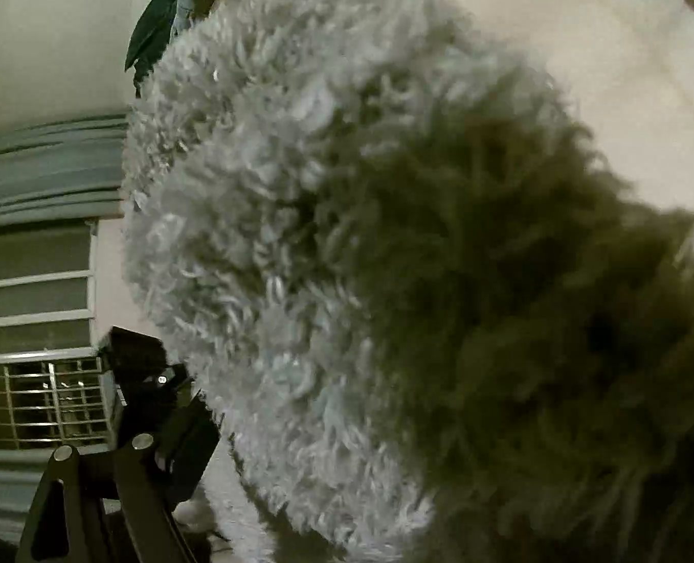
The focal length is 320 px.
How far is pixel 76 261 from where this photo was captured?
1.573 meters

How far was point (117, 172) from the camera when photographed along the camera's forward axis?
1514 millimetres

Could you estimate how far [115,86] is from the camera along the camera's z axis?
130.4cm

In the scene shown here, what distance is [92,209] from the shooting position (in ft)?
4.604

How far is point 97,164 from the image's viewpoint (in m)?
1.449

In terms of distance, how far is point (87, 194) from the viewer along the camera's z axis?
1.394 m

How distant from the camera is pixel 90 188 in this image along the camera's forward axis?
140.9 centimetres

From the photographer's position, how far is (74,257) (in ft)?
5.144
